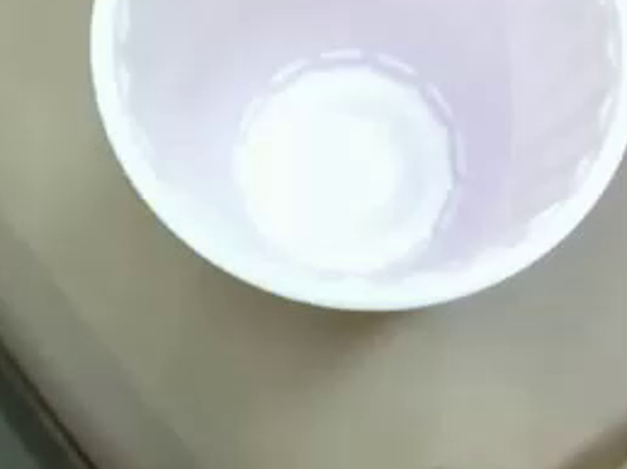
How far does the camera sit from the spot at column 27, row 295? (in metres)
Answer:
0.240
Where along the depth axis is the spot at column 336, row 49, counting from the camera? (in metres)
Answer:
0.239
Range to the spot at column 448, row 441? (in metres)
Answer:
0.248
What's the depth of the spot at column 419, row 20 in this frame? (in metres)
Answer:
0.224
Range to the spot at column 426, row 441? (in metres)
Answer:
0.248
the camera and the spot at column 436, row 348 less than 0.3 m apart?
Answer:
Yes
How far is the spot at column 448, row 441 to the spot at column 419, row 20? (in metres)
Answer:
0.117
